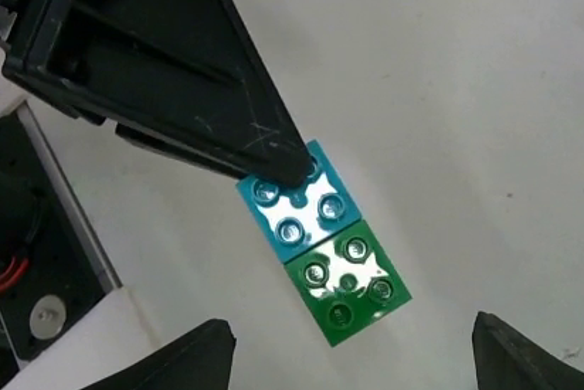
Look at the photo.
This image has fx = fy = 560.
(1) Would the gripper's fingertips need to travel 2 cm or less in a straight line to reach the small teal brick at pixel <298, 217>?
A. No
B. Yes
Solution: A
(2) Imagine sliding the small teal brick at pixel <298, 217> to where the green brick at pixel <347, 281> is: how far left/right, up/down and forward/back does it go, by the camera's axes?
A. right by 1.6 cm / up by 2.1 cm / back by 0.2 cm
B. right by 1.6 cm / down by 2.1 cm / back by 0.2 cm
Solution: B
